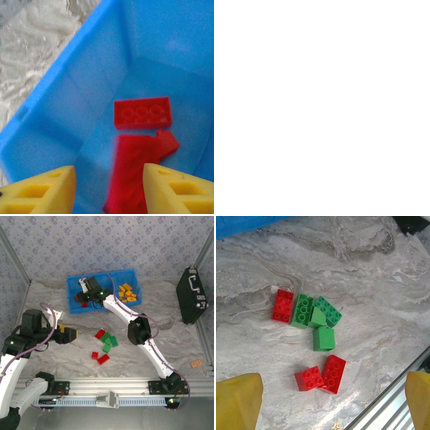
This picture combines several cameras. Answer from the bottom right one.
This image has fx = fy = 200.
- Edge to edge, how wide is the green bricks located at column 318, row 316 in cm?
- 2.9 cm
